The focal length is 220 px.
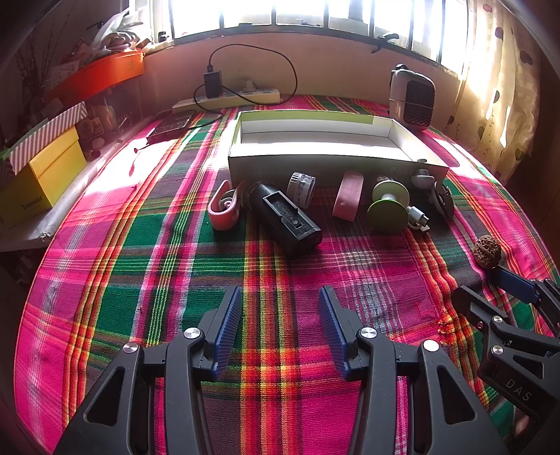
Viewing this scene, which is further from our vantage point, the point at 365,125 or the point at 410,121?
the point at 410,121

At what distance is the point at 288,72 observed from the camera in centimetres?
46.6

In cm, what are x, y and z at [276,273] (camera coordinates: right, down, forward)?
(-0.2, 2.3, 13.9)

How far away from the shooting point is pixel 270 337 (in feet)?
0.363

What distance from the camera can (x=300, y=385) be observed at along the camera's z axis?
92mm

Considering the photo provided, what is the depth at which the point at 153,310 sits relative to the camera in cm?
11.8

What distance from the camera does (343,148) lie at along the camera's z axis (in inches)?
10.09

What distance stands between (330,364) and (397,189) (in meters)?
0.140

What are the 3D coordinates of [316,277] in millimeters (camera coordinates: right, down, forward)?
(24, 26, 137)

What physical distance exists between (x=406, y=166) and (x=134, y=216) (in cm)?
27.7

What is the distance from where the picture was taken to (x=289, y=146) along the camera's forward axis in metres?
0.255

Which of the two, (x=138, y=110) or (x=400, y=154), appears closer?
(x=400, y=154)

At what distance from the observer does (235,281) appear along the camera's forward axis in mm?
135

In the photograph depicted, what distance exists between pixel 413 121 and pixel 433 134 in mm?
106

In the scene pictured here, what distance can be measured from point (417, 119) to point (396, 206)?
0.357m

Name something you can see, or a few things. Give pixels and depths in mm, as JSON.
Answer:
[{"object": "white box", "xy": [336, 168], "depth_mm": 186}]

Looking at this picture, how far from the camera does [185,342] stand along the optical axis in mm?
68

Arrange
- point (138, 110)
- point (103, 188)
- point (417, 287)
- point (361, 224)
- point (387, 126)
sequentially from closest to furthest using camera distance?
1. point (417, 287)
2. point (361, 224)
3. point (103, 188)
4. point (387, 126)
5. point (138, 110)
